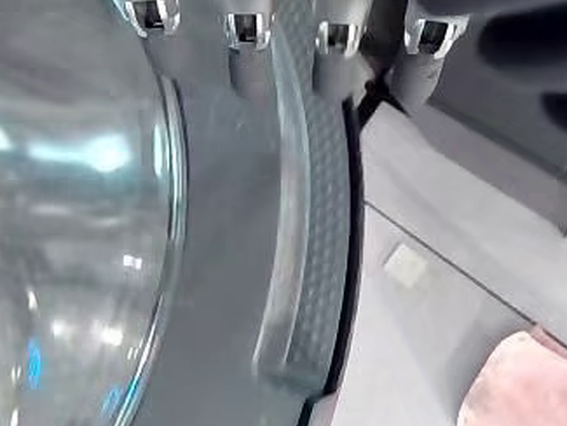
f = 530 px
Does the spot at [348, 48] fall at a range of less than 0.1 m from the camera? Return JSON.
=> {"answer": false}
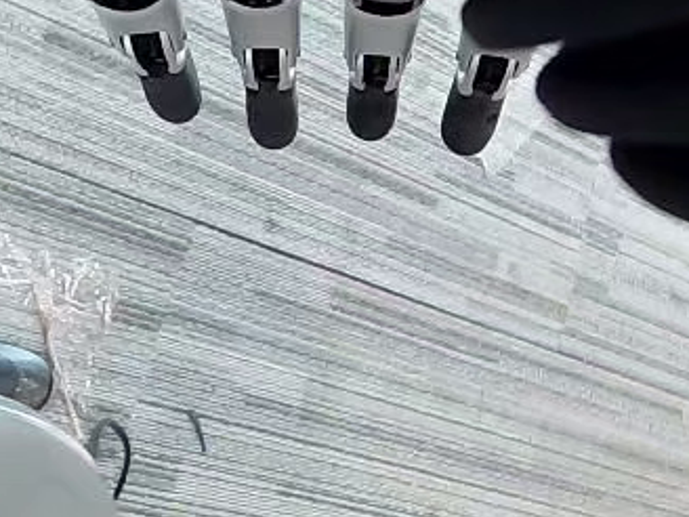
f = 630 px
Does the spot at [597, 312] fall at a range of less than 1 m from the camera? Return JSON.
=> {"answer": true}
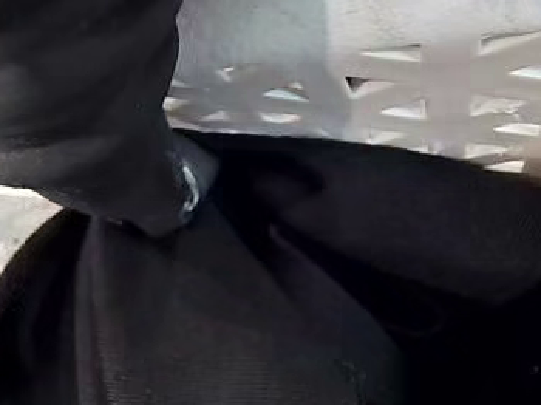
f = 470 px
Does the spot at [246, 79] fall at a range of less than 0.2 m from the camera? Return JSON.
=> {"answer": true}
